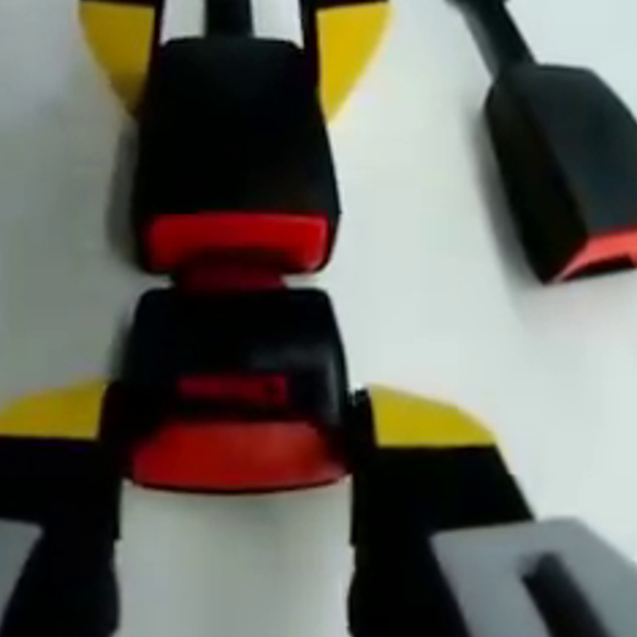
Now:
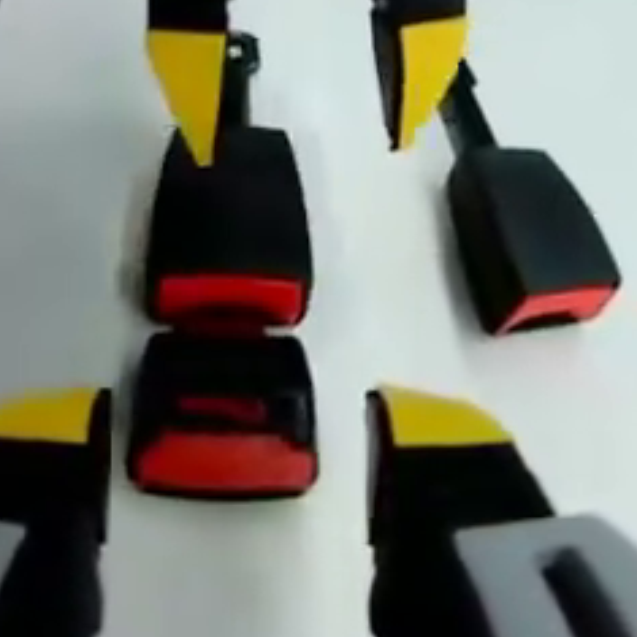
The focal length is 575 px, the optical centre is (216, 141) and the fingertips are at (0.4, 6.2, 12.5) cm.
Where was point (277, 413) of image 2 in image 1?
[301, 393]
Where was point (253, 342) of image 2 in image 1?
[269, 298]
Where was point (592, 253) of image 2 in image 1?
out of view
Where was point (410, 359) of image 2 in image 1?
[454, 310]
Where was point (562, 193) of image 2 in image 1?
[616, 117]
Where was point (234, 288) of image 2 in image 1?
[243, 229]
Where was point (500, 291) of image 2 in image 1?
[556, 231]
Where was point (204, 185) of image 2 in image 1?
[201, 106]
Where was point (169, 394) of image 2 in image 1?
[171, 374]
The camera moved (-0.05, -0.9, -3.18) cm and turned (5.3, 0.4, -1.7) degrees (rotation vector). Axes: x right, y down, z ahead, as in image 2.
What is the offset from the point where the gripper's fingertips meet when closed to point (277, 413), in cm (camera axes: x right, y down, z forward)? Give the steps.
Same point in image 1: (301, 393)
Lens distortion: too large to triangulate
Depth: about 13.4 cm
Right of the camera: about 1.6 cm
Down from the camera: about 6.9 cm
From the fingertips = (right, down, depth) - fingertips = (1.6, 6.9, 13.4) - (0.4, 6.2, 12.5) = (1.2, 0.7, 0.9) cm
Between the fingers? maybe
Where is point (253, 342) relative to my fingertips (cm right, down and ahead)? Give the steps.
Same point in image 1: (269, 298)
Lens distortion: too large to triangulate
Depth: about 15.4 cm
Right of the camera: about 1.0 cm
Down from the camera: about 5.6 cm
From the fingertips = (right, down, depth) - fingertips = (1.0, 5.6, 15.4) - (0.4, 6.2, 12.5) = (0.6, -0.6, 2.9) cm
Between the fingers? no
